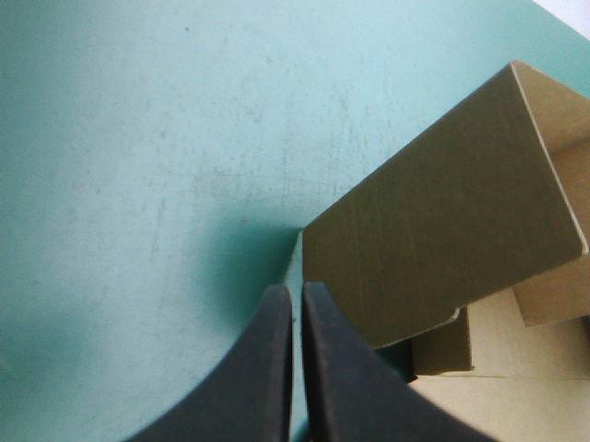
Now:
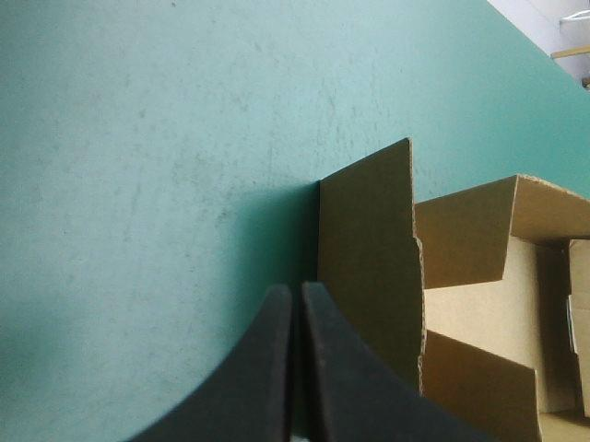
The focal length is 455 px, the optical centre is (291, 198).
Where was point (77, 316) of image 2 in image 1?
[115, 321]
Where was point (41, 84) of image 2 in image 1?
[71, 116]
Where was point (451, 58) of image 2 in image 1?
[468, 47]
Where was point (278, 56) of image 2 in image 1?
[289, 65]
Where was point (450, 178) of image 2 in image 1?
hidden
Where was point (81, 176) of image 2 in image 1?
[111, 196]
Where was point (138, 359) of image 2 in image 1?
[170, 357]
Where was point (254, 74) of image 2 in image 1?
[266, 85]
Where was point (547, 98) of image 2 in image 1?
[576, 77]
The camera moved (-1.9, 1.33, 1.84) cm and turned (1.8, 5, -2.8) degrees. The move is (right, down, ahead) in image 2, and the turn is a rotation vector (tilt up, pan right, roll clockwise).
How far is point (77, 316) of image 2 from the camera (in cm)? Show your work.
In image 1: (115, 321)
Lens distortion: small
Corrected for the turn = (115, 321) rotated by (-1.8, -5, 2.8) degrees = (59, 332)
Parallax in x = 59 − 77 = -18 px
Pixels from centre = 59 − 291 = -232 px
Depth = (focal length × move right − pixels from centre × move ahead) / parallax = (455 × (-1.9) − (-232) × 1.84) / (-18) = (-864.5 − (-426.88)) / (-18) = -437.62 / (-18) = 24.3 cm
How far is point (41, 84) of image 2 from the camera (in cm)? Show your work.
In image 1: (71, 116)
Lens distortion: small
Corrected for the turn = (71, 116) rotated by (-1.8, -5, 2.8) degrees = (25, 115)
Parallax in y = 115 − 84 = 31 px
Pixels from centre = 115 − 198 = -83 px
Depth = (focal length × move down − pixels from centre × move ahead) / parallax = (455 × 1.33 − (-83) × 1.84) / 31 = (605.15 − (-152.72)) / 31 = 757.87 / 31 = 24.4 cm
